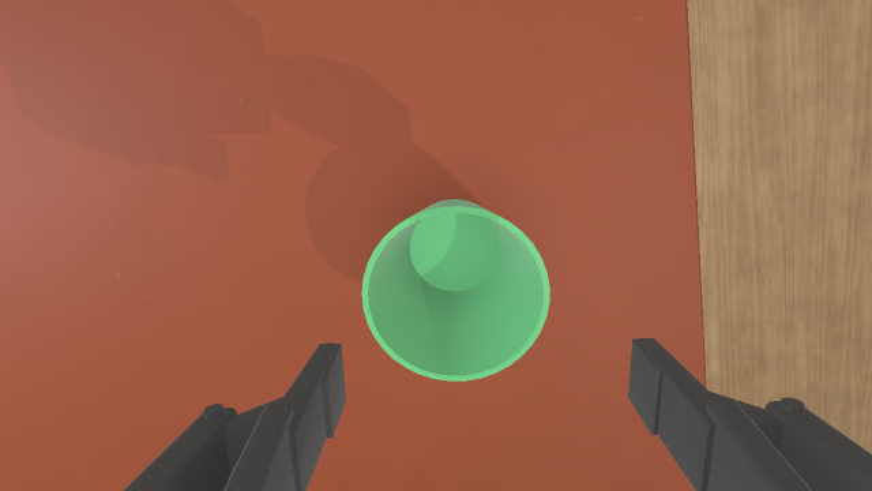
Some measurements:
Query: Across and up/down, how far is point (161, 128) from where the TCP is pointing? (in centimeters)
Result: left 19 cm, up 7 cm
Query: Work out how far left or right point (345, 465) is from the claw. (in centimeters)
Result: left 9 cm
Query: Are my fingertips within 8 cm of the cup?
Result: nope
